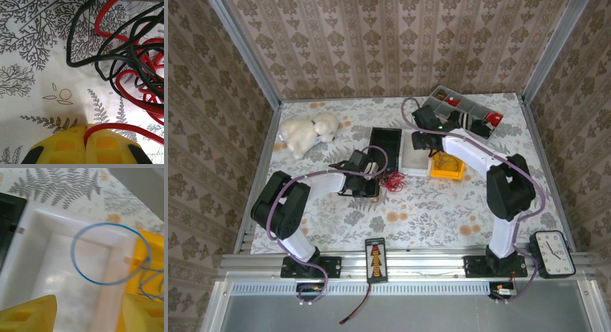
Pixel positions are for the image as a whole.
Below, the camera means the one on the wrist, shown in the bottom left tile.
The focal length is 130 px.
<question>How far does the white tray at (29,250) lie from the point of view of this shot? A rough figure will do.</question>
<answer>Approximately 0.16 m.</answer>
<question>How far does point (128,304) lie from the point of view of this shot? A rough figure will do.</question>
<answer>Approximately 0.08 m.</answer>
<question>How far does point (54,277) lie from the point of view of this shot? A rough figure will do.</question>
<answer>Approximately 0.21 m.</answer>
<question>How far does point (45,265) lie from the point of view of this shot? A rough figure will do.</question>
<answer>Approximately 0.21 m.</answer>
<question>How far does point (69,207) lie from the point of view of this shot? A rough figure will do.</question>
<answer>Approximately 0.22 m.</answer>
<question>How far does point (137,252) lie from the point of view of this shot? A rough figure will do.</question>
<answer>Approximately 0.13 m.</answer>
